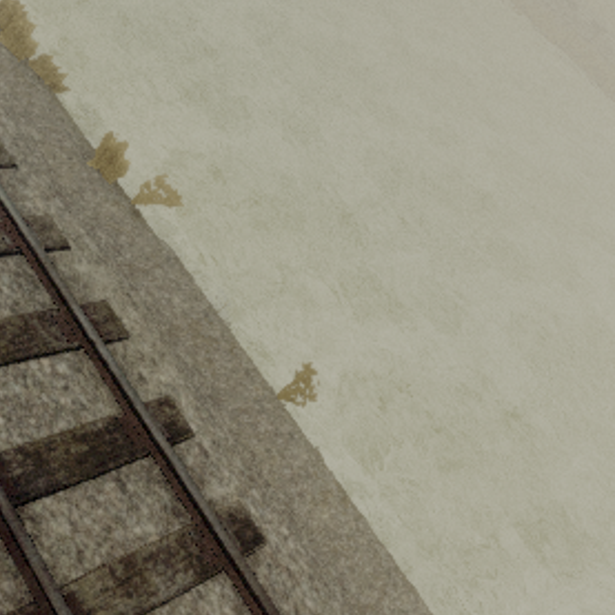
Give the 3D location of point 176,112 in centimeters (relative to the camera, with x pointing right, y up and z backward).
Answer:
(-243, 378, -1450)

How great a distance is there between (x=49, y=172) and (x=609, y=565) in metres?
10.3

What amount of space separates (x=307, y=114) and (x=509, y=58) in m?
14.4

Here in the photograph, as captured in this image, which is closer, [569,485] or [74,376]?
[74,376]

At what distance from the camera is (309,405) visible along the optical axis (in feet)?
35.3

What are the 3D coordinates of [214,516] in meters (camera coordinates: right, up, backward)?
(-0.86, -2.05, -7.08)

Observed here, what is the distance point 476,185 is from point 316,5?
25.8 feet

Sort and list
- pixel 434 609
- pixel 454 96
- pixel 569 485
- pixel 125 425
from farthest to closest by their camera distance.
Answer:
1. pixel 454 96
2. pixel 569 485
3. pixel 434 609
4. pixel 125 425

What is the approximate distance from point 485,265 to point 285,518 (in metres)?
9.91

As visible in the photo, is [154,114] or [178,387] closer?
[178,387]

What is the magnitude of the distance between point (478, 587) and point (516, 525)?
154 cm

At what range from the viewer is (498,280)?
623 inches

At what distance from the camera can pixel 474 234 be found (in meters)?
16.8

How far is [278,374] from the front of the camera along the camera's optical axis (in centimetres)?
1091

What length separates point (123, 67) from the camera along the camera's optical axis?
579 inches

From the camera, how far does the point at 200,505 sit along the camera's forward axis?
711 centimetres

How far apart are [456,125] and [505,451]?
11.8 meters

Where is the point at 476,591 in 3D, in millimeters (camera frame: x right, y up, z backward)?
(2407, -4013, -9647)

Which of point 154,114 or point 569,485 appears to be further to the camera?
point 154,114

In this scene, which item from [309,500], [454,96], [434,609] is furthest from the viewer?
[454,96]

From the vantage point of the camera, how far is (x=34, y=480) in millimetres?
6806

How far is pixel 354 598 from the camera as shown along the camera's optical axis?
7.52 meters

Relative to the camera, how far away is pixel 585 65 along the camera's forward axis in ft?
102
